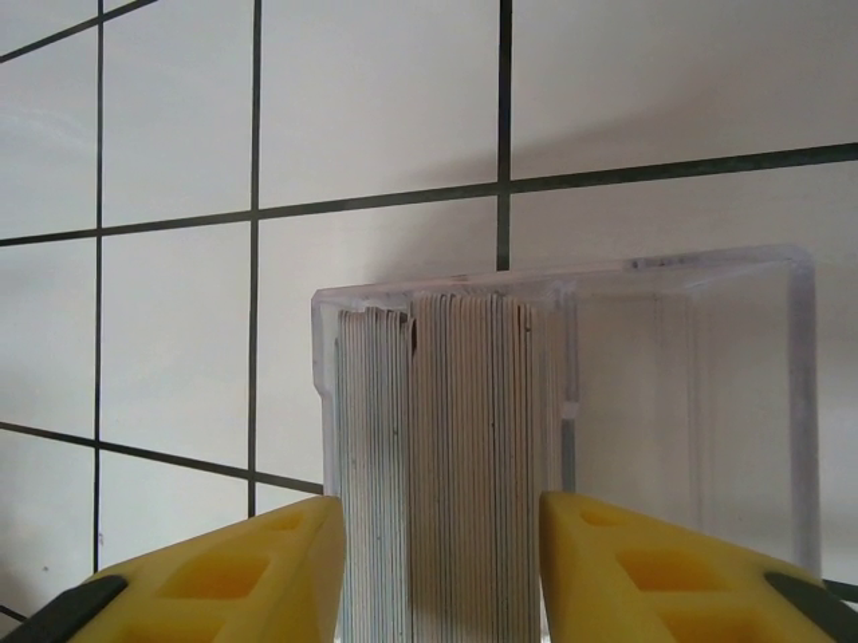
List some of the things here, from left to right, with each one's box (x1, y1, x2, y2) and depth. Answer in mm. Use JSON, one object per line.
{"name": "clear plastic box", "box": [312, 246, 819, 640], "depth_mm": 135}
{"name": "white card stack", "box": [334, 293, 566, 643], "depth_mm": 96}

